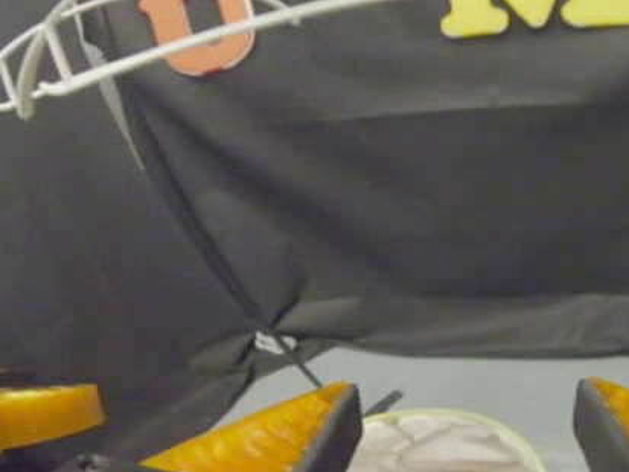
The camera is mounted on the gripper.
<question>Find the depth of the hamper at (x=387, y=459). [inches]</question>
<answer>The hamper at (x=387, y=459) sits about 27.9 inches away.</answer>
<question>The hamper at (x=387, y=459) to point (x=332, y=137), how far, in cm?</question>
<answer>Around 72.8 centimeters, point to point.</answer>
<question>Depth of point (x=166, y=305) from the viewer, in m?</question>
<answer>1.360 meters.</answer>
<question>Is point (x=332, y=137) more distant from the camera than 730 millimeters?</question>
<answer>yes</answer>
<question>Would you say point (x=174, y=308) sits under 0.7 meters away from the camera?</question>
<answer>no</answer>
